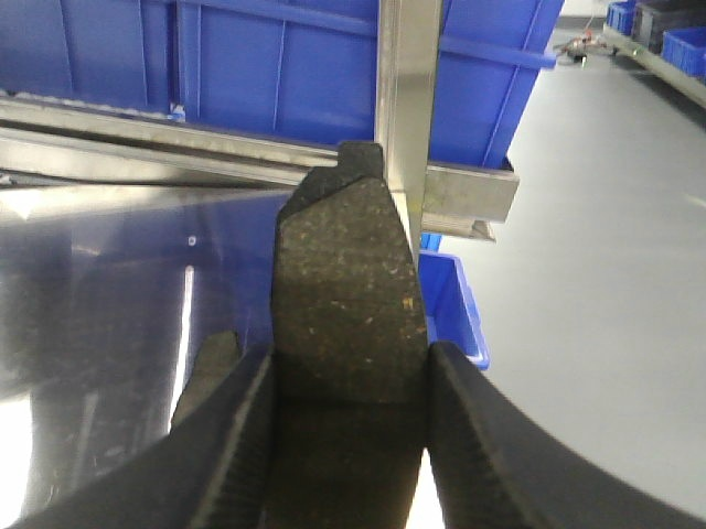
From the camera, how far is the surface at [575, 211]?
~84.7 inches
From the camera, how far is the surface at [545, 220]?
~82.3 inches
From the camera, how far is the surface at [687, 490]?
~46.8 inches
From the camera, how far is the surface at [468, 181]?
~27.3 inches
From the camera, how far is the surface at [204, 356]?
~15.7 inches
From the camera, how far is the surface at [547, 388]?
~56.2 inches
